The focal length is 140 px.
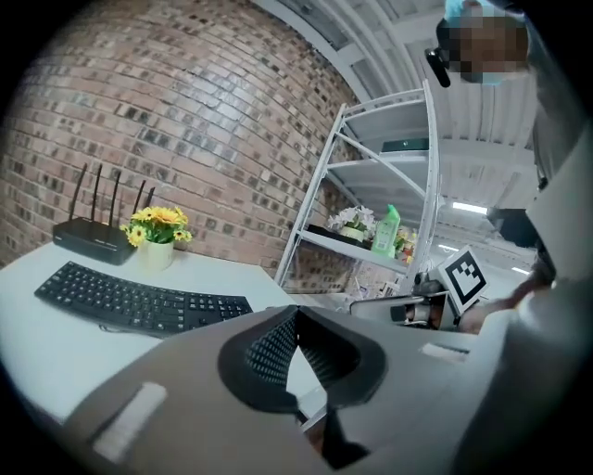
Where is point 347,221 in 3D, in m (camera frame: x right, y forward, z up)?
(0.244, 0.612, 0.070)

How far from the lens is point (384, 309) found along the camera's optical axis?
0.460 ft

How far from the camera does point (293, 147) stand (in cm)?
68.4

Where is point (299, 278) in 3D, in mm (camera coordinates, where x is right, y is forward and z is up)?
(36, 937, -291)

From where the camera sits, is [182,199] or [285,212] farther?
[285,212]

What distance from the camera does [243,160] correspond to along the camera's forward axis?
560mm

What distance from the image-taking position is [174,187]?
42.7cm

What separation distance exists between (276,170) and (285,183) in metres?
0.085

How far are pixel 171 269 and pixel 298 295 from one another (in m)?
0.750

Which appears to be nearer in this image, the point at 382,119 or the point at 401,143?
the point at 401,143

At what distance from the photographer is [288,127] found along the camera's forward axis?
0.637 metres

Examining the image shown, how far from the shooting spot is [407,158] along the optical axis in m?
0.417

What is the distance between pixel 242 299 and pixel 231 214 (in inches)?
15.63

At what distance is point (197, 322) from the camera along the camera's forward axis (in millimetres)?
195

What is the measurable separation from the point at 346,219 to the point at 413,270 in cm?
34.3

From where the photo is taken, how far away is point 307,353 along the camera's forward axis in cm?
8.6

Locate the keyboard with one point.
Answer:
(139, 301)

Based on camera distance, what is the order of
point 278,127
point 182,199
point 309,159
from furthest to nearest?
point 309,159 → point 278,127 → point 182,199
